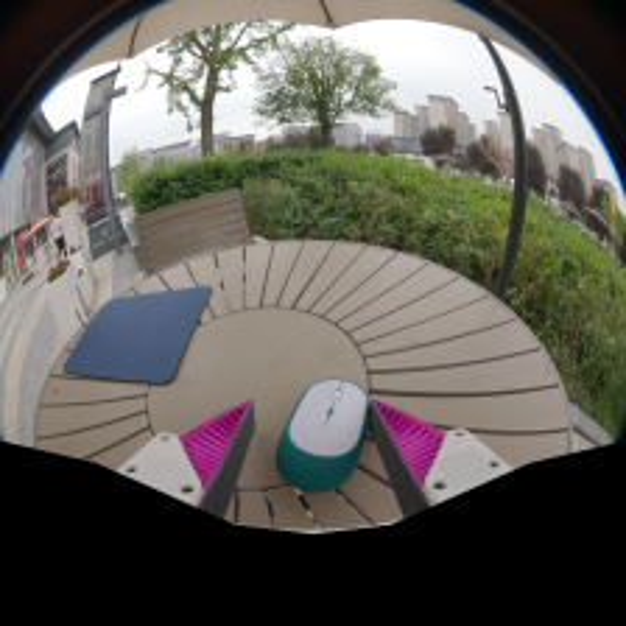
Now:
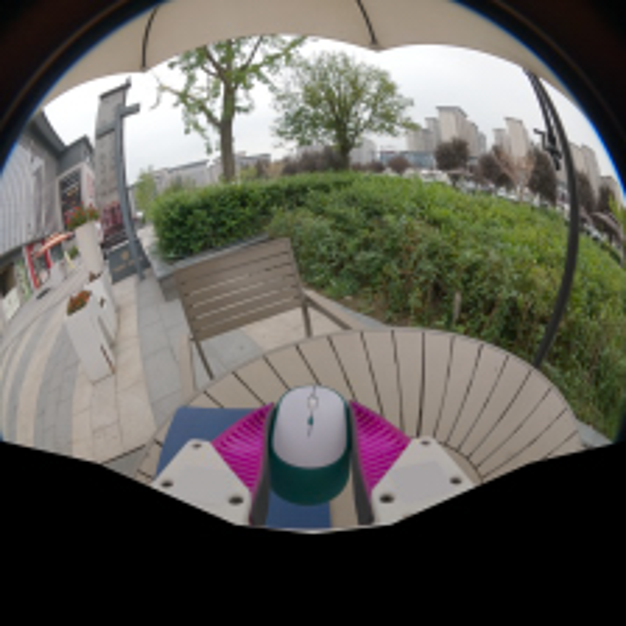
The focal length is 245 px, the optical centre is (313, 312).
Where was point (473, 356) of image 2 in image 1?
[383, 259]
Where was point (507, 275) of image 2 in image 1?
[467, 234]
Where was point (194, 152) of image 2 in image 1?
[178, 133]
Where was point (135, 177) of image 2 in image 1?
[119, 158]
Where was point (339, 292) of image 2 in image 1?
hidden
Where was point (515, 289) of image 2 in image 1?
[475, 247]
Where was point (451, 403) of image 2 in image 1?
[340, 288]
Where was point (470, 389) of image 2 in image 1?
[368, 280]
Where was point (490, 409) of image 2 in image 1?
[390, 297]
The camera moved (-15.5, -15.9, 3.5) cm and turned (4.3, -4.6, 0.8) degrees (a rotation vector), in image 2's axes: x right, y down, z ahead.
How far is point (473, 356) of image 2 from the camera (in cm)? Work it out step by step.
Match in image 1: (383, 259)
Lens distortion: too large to triangulate
Depth ≈ 41.1 cm
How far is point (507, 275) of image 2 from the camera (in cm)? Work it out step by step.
Match in image 1: (467, 234)
Lens distortion: too large to triangulate
Depth ≈ 106.6 cm
